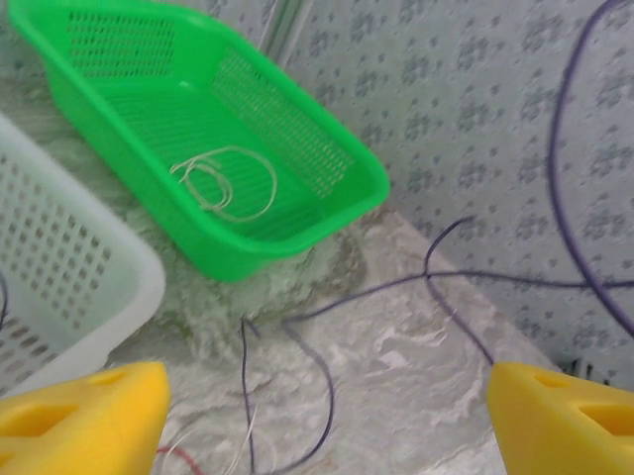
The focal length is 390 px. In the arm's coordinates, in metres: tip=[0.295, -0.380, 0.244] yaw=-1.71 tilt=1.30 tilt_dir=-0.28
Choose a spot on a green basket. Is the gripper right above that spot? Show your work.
Green basket: at (327, 139)
Going straight down, the gripper lands: below the image
Offset right in the image ≈ 0.067 m
Offset up in the image ≈ 0.398 m
Image right, in the arm's axes = (cos(yaw), sin(yaw)) = (cos(-1.71), sin(-1.71)) = (-0.139, -0.990)
Image up, in the arm's axes = (-sin(yaw), cos(yaw)) = (0.990, -0.139)
Move = offset right × image right + offset up × image up = 0.067 × (-0.139, -0.990) + 0.398 × (0.990, -0.139) = (0.385, -0.122) m
New position = tip + move = (0.295, -0.380) + (0.385, -0.122) = (0.680, -0.502) m
Length of the move = √(0.385² + (-0.122)²) = 0.404 m
Lined up (within 0.02 m)? 0.404 ≥ 0.02, so no
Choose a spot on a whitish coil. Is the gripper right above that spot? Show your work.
Whitish coil: at (229, 182)
Going straight down, the gripper lands: below the image
Offset right in the image ≈ -0.026 m
Offset up in the image ≈ 0.340 m
Image right, in the arm's axes = (cos(yaw), sin(yaw)) = (cos(-1.71), sin(-1.71)) = (-0.139, -0.990)
Image up, in the arm's axes = (-sin(yaw), cos(yaw)) = (0.990, -0.139)
Move = offset right × image right + offset up × image up = -0.026 × (-0.139, -0.990) + 0.340 × (0.990, -0.139) = (0.340, -0.022) m
New position = tip + move = (0.295, -0.380) + (0.340, -0.022) = (0.635, -0.402) m
Length of the move = √(0.340² + (-0.022)²) = 0.341 m
Lined up (within 0.02 m)? 0.341 ≥ 0.02, so no
